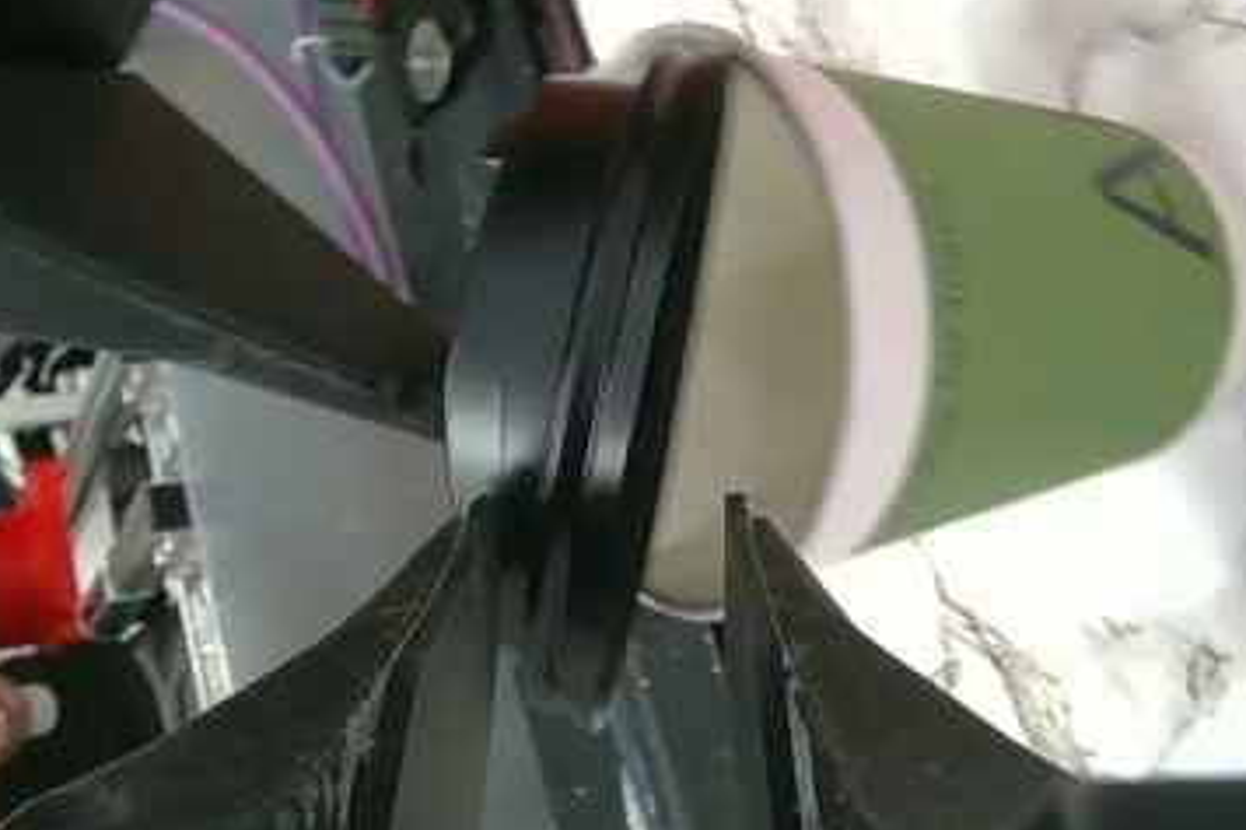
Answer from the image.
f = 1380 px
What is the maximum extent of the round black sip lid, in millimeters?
approximately 68 millimeters
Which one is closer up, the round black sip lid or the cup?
the round black sip lid
